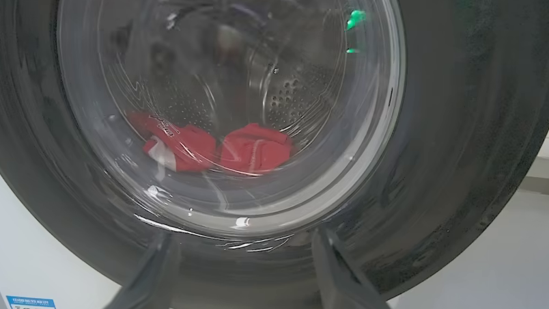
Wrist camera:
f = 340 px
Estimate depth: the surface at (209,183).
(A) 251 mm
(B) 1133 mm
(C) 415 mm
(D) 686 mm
C
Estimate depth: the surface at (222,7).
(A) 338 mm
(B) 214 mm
A
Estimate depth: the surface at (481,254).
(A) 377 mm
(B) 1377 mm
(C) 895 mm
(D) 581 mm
C
